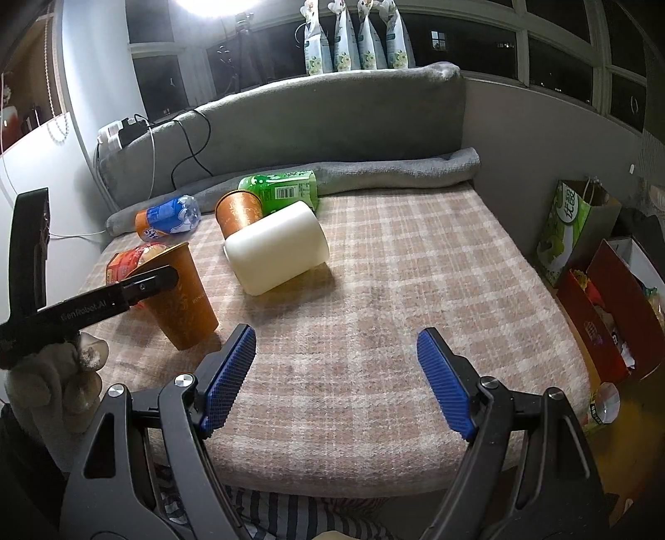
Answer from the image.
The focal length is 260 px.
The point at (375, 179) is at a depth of fifteen inches.
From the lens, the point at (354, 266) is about eleven inches away.
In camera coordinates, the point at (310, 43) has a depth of sixteen inches.
